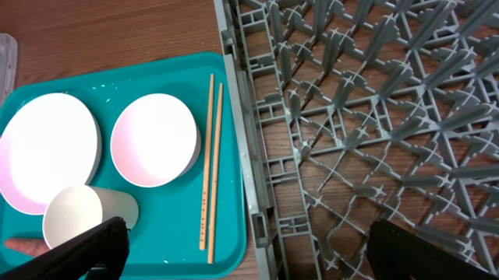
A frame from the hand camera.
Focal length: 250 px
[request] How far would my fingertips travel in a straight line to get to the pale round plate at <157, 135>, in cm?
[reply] approx 29.6 cm
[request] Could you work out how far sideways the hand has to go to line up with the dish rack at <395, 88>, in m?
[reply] Should be 0.158 m right.
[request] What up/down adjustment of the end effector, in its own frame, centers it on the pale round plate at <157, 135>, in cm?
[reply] It's 7.4 cm down in the gripper's frame.
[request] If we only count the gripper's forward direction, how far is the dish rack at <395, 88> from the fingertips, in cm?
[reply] 19.7 cm in the pointing direction.
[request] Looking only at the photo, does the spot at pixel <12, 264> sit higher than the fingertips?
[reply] No.
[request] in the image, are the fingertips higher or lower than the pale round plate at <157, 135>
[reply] In the image, the fingertips appear lower than the pale round plate at <157, 135>.
